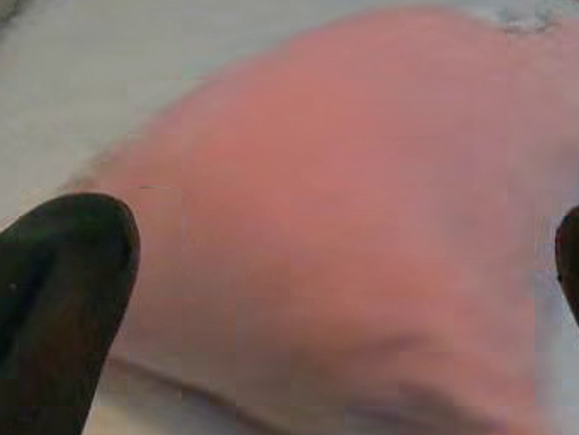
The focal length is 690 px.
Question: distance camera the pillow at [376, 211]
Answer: 25 centimetres

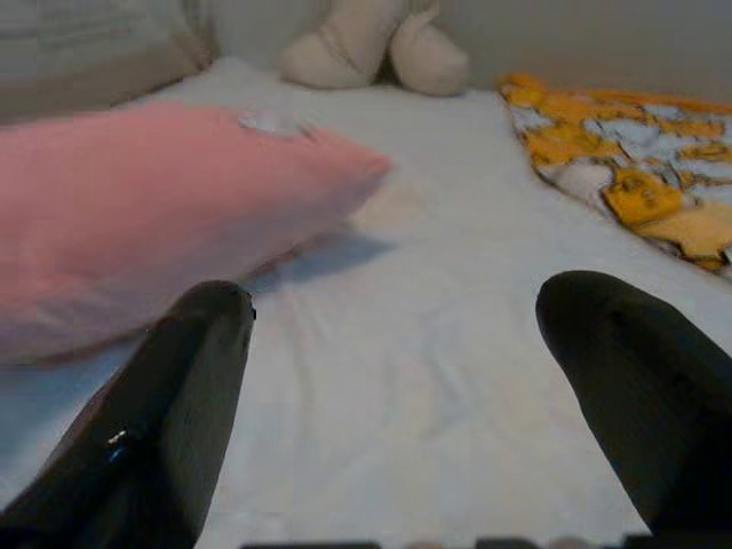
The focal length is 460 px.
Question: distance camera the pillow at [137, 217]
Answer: 32 centimetres

